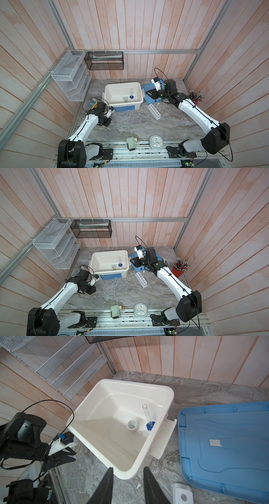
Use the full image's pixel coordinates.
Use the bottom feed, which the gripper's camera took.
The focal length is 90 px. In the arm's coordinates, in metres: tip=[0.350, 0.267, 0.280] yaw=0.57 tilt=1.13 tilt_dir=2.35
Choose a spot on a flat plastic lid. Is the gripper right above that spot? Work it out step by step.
Flat plastic lid: at (225, 445)
Going straight down, the gripper lands at: (160, 483)
Error right in the picture ≈ 0.203 m
Error up in the picture ≈ 0.085 m
Picture right, in the arm's axes = (cos(yaw), sin(yaw)) = (cos(0.57), sin(0.57)) = (0.842, 0.540)
Picture up, in the arm's axes = (-sin(yaw), cos(yaw)) = (-0.540, 0.842)
Move = error right · picture right + error up · picture up = 0.203 · (0.842, 0.540) + 0.085 · (-0.540, 0.842) = (0.125, 0.181) m
Target = tip + move = (0.350, 0.267) + (0.125, 0.181) = (0.475, 0.448) m
Length of the move = √(0.125² + 0.181²) = 0.220 m
Lined up (within 0.02 m)? 0.220 ≥ 0.02, so no
